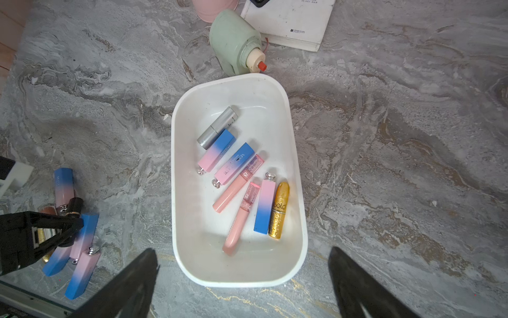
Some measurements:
What is the projected distance from the fingertips to the white storage box at x=176, y=154 along the approach direction? Reply in plain English.

In the gripper's forward direction, the gap from the tips to the white storage box at x=176, y=154 measures 163 millimetres.

left shift needed to align gripper with the white storage box at x=176, y=154?

yep

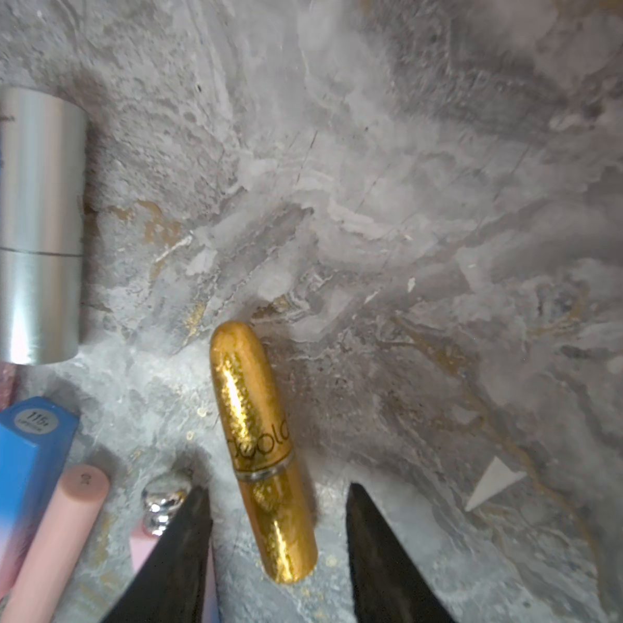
What is the projected distance from the fingertips to the gold lipstick along the approach direction? Reply in plain English.

In the gripper's forward direction, the gap from the tips to the gold lipstick measures 8 millimetres.

